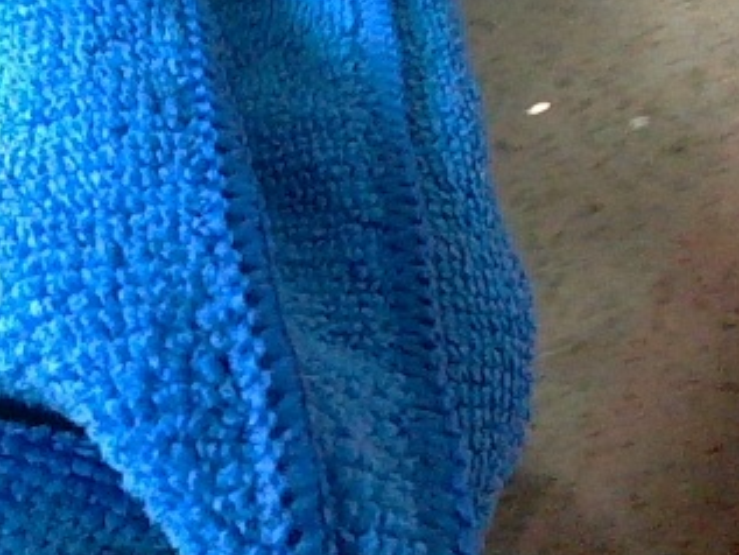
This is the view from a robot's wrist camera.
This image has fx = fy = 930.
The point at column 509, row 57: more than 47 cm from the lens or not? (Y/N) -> N
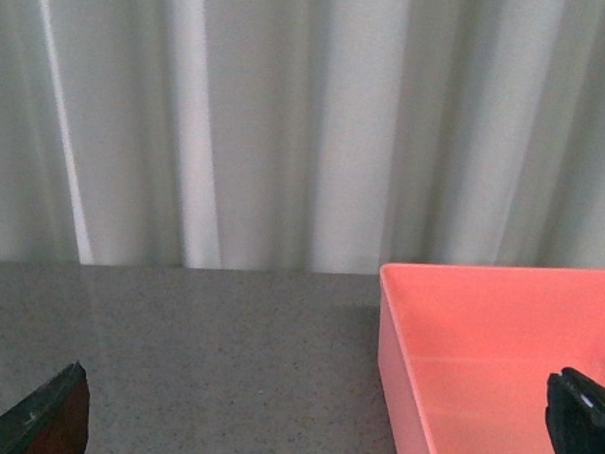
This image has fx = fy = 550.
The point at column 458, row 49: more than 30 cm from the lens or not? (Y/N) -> Y
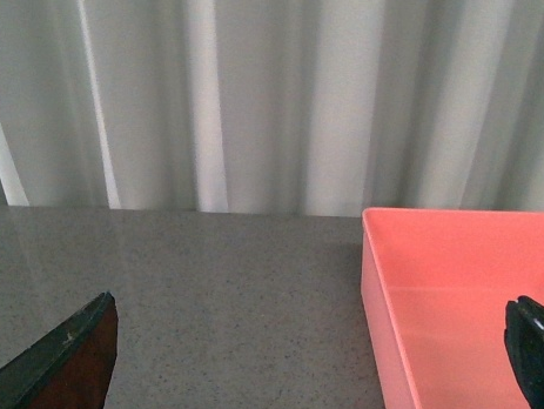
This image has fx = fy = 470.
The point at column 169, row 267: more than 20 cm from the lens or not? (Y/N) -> Y
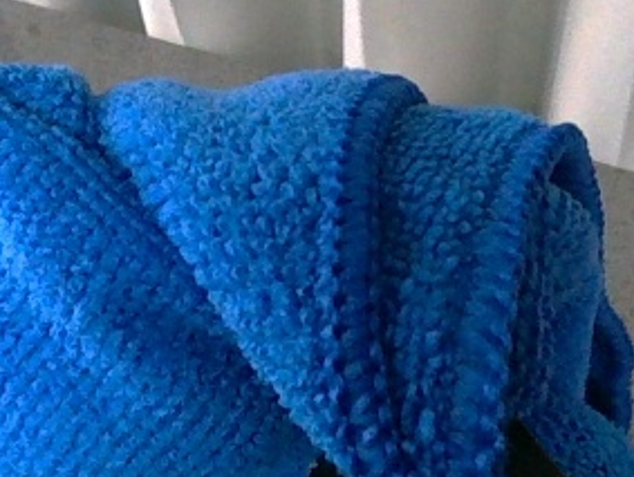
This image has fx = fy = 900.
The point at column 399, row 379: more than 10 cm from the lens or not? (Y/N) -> N
